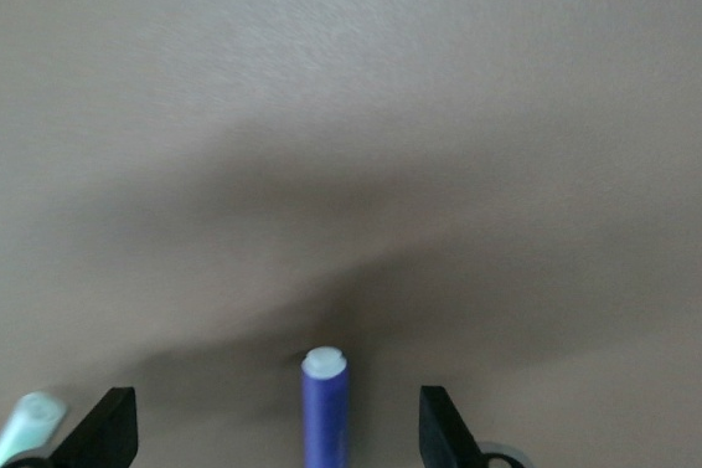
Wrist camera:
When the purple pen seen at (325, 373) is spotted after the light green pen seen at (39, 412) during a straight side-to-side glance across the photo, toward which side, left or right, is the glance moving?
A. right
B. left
A
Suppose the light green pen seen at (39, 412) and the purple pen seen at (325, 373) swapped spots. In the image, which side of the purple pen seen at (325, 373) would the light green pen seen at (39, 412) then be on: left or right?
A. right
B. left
A
